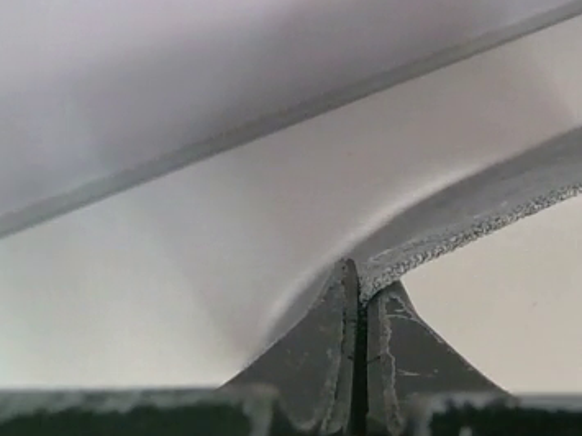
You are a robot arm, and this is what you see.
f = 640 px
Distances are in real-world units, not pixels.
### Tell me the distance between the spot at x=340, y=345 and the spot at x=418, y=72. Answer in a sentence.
That's roughly 756 millimeters.

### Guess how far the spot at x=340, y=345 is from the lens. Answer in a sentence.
The spot at x=340, y=345 sits about 96 millimeters away.

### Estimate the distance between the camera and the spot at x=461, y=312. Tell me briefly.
Depth: 622 millimeters.

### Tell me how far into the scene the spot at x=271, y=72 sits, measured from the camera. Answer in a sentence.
It's about 725 millimeters away.

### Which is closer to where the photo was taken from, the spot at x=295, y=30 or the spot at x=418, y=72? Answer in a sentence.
That's the spot at x=295, y=30.

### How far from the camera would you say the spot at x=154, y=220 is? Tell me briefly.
Approximately 703 millimeters.

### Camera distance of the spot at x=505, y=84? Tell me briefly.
786 millimeters.

